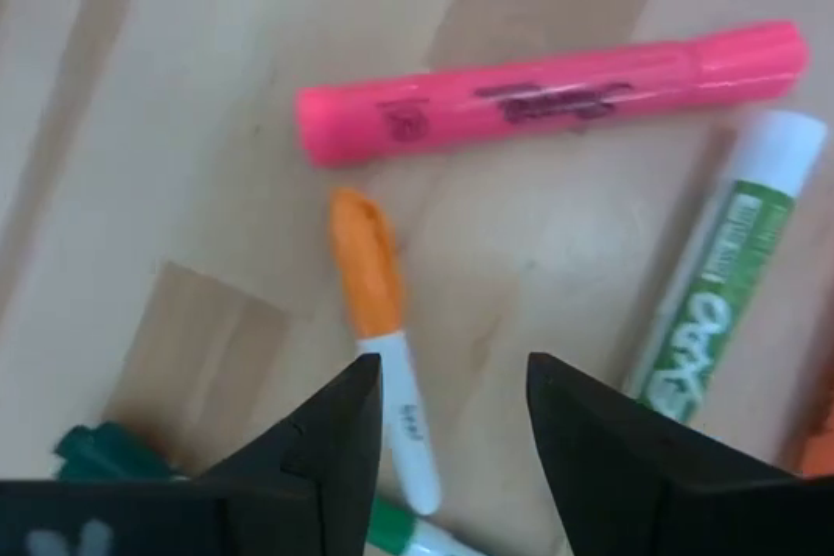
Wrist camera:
please estimate depth for the orange cap at column 371, row 281
Answer: 0.125 m
Give me the longest visible dimension of the pink marker at column 545, row 94.
Answer: 0.119 m
Guess how far the pink marker at column 545, row 94 is from the lens.
Answer: 0.116 m
the pink marker at column 545, row 94 broader than 0.04 m
Reply YES or NO.
Answer: NO
